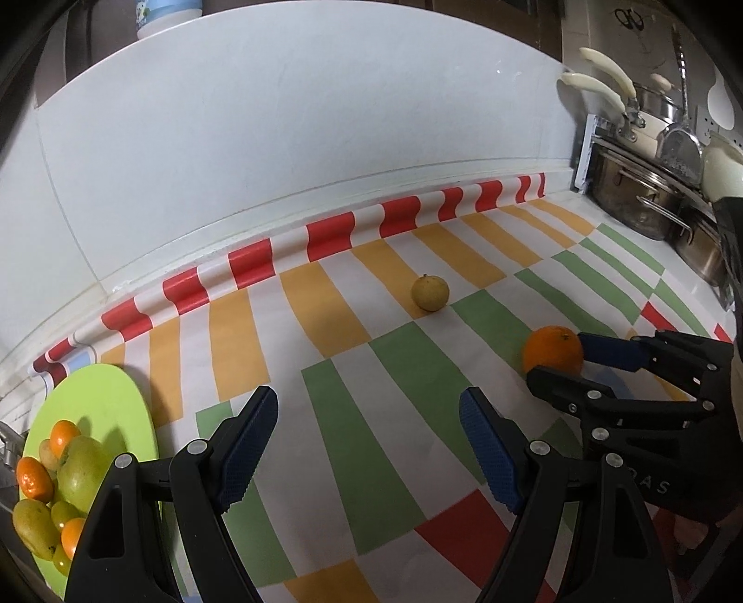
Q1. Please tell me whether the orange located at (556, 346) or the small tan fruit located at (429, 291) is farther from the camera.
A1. small tan fruit

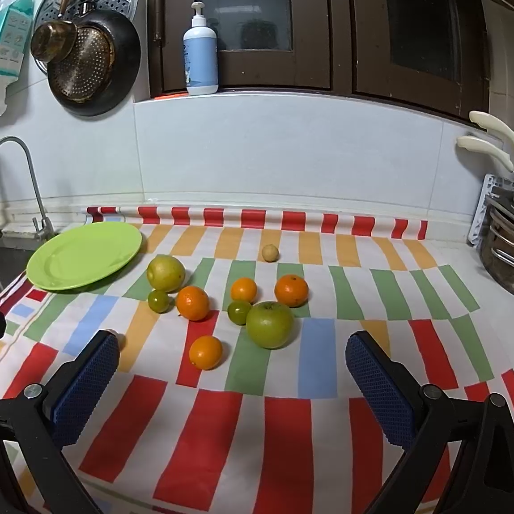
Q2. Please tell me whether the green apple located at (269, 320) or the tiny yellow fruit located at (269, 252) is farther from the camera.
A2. tiny yellow fruit

